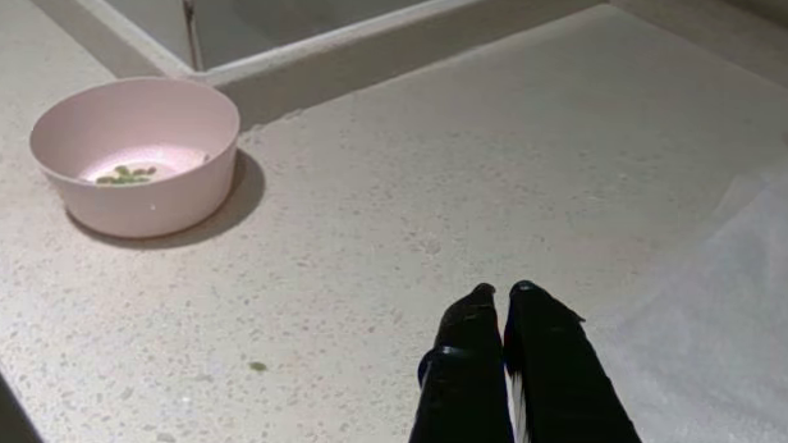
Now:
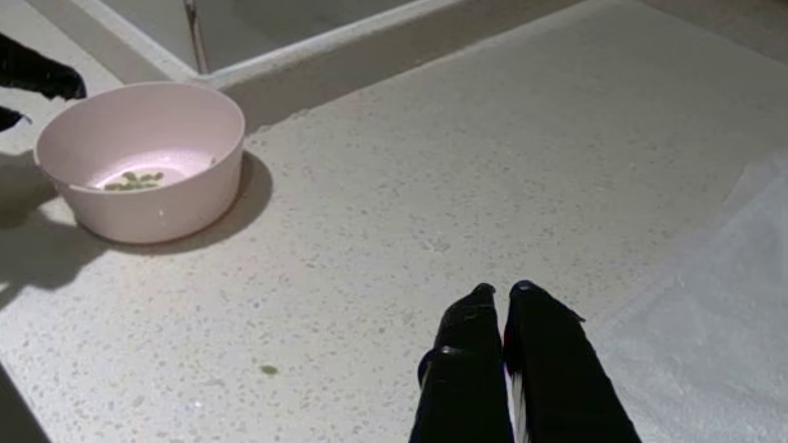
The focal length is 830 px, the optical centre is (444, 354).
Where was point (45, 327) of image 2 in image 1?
[34, 317]
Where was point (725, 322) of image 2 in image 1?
[709, 331]
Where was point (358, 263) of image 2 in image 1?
[349, 263]
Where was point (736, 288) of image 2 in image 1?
[720, 299]
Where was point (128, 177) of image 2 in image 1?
[120, 171]
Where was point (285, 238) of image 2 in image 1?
[277, 237]
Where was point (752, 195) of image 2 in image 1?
[738, 208]
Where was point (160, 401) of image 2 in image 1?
[148, 394]
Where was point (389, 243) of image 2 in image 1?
[380, 245]
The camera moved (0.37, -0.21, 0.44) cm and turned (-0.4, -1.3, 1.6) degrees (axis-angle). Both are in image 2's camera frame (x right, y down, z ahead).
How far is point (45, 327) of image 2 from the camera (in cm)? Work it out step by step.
Same point in image 1: (34, 317)
Lens distortion: small
Corrected for the turn = (34, 317) rotated by (0.4, 1.3, -1.6) degrees = (56, 323)
Disparity in x = 56 − 45 = 11 px
Pixels from centre = 56 − 444 = -388 px
Depth = (focal length × move right − pixels from centre × move ahead) / disparity = (830 × 0.37 − (-388) × 0.44) / 11 = (307.1 − (-170.72)) / 11 = 477.82 / 11 = 43.4 cm
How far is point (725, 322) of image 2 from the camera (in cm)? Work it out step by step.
Same point in image 1: (709, 331)
Lens distortion: small
Corrected for the turn = (709, 331) rotated by (0.4, 1.3, -1.6) degrees = (729, 317)
Disparity in y = 317 − 322 = -5 px, too small to triangulate
Depth by eye ≈ 42.8 cm
